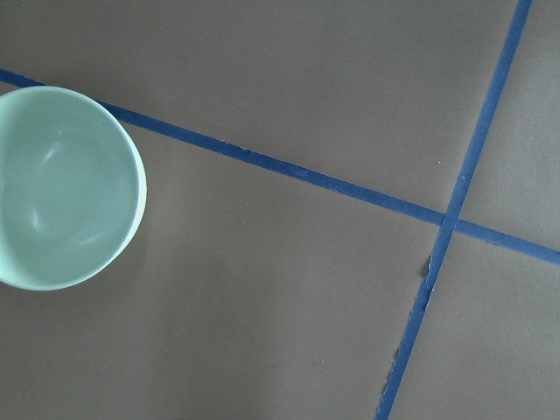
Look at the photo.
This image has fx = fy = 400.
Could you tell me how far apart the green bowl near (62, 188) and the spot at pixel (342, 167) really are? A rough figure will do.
roughly 0.21 m
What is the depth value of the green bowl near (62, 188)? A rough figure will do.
roughly 0.31 m
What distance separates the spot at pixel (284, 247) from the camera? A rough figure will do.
roughly 0.32 m
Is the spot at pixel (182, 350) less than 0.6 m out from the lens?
yep
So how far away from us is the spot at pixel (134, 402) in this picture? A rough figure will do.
roughly 0.32 m
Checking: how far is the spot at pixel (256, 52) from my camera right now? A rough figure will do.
roughly 0.32 m
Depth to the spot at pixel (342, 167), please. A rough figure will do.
roughly 0.31 m
